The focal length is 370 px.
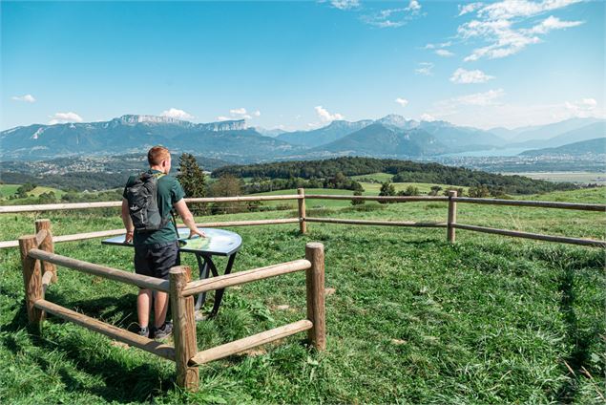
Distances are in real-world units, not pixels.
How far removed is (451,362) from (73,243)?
8210 mm

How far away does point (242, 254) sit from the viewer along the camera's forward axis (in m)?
7.15

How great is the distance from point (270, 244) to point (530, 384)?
548 cm

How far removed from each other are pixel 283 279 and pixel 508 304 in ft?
10.2

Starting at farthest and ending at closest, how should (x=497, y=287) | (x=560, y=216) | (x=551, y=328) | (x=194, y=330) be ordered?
(x=560, y=216), (x=497, y=287), (x=551, y=328), (x=194, y=330)

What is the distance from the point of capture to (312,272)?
341cm

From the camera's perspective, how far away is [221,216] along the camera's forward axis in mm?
20781

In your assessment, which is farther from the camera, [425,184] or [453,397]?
[425,184]

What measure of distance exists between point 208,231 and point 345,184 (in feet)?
201

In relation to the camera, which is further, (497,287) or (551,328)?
(497,287)

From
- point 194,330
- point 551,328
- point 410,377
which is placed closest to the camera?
point 194,330

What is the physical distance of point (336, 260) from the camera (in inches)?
266

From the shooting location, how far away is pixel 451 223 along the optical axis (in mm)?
7633

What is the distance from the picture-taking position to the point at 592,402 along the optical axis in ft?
9.34

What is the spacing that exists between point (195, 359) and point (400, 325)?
251 centimetres

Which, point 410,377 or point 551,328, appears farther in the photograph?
point 551,328

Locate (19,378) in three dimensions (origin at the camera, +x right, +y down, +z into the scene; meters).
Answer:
(-2.27, 1.41, 2.94)

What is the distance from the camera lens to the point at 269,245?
25.7 feet

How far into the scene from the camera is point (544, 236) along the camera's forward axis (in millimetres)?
6367

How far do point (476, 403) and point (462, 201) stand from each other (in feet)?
16.9

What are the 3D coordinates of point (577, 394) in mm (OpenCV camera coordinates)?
(2242, 1561, 2992)

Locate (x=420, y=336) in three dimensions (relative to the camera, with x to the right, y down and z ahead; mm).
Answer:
(1264, 1444, 3951)

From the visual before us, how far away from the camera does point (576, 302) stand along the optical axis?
4691 millimetres
